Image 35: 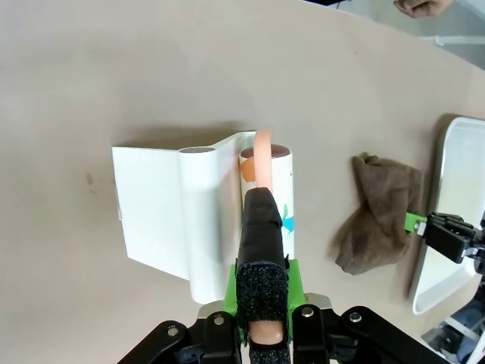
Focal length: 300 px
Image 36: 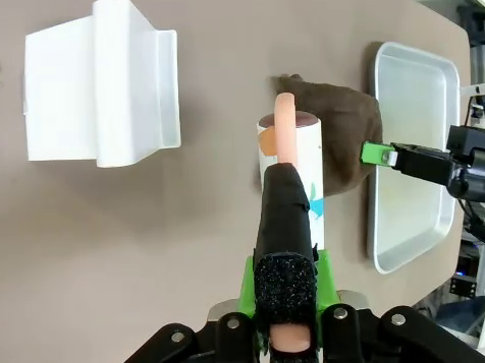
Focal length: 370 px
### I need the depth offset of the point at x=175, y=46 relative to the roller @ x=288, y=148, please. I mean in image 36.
I'd say 13 cm.

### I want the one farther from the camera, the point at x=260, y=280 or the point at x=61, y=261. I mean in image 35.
The farther one is the point at x=61, y=261.

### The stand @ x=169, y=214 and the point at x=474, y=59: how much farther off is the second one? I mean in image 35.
By about 173 cm.

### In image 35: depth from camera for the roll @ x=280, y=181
Approximately 21 cm.

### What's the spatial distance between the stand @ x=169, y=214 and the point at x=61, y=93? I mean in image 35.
Around 14 cm.

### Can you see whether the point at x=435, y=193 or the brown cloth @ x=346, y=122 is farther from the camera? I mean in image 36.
I think the point at x=435, y=193.

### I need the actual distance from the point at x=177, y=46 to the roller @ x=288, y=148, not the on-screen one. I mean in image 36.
Roughly 21 cm in a straight line.

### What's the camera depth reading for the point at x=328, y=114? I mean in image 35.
The camera is 32 cm from the point at x=328, y=114.

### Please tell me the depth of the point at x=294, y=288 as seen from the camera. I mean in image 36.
Approximately 11 cm.

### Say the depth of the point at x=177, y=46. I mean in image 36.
It's roughly 33 cm from the lens.

